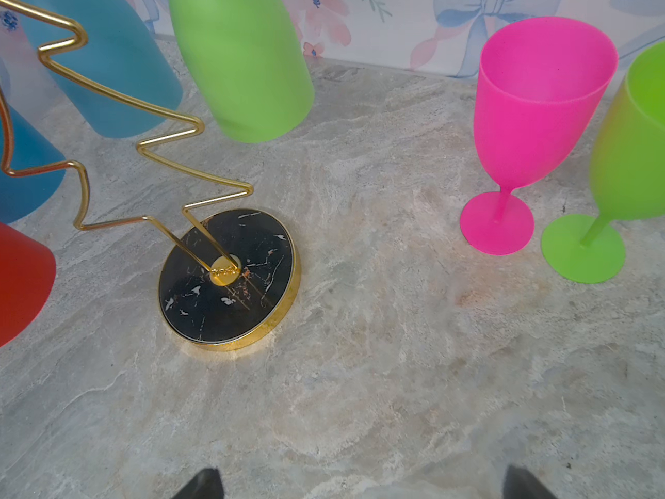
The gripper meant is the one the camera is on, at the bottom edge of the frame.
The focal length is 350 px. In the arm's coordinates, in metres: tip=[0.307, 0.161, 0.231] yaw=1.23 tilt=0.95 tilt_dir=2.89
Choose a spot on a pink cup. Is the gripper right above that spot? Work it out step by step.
Pink cup: at (548, 59)
Going straight down, the gripper lands at: (393, 483)
Gap right in the image ≈ 0.134 m
Gap up in the image ≈ 0.257 m
Image right, in the arm's axes = (cos(yaw), sin(yaw)) = (cos(1.23), sin(1.23)) = (0.334, 0.942)
Image up, in the arm's axes = (-sin(yaw), cos(yaw)) = (-0.942, 0.334)
Move = gap right × image right + gap up × image up = 0.134 × (0.334, 0.942) + 0.257 × (-0.942, 0.334) = (-0.197, 0.212) m
New position = tip + move = (0.307, 0.161) + (-0.197, 0.212) = (0.110, 0.373) m
Length of the move = √((-0.197)² + 0.212²) = 0.289 m
Lined up (within 0.02 m)? 0.289 ≥ 0.02, so no
